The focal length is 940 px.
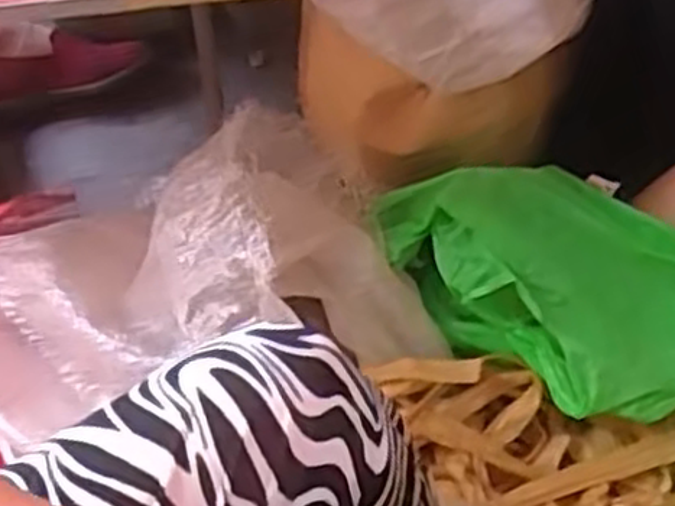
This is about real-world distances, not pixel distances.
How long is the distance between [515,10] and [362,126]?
179mm

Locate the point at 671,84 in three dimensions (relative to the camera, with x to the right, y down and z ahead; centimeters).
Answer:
(28.4, -14.3, 78.8)

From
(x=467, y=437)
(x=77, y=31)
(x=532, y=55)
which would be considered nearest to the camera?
(x=532, y=55)

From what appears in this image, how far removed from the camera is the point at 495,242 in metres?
0.785

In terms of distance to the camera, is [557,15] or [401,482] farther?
[557,15]

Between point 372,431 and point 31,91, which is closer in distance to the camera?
point 372,431

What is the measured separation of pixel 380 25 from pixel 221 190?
0.168 m

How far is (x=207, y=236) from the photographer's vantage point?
670mm

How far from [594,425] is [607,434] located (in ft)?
0.045

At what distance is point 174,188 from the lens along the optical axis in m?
0.718

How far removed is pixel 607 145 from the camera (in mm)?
851

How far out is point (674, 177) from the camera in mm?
806

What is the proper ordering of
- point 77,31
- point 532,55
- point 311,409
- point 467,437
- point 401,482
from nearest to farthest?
point 311,409 → point 401,482 → point 532,55 → point 467,437 → point 77,31

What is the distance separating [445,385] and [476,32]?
1.056 feet

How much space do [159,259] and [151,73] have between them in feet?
1.821

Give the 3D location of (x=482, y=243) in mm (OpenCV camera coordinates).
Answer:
(123, -8, 794)

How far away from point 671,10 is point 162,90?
0.713m

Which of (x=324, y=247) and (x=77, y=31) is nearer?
(x=324, y=247)

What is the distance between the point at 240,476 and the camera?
455 mm

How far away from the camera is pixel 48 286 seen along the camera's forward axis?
0.733 m

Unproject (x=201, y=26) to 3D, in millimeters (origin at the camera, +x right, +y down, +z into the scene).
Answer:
(-165, -275, 1136)

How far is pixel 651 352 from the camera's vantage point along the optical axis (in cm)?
79.3

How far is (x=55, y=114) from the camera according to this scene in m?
1.264
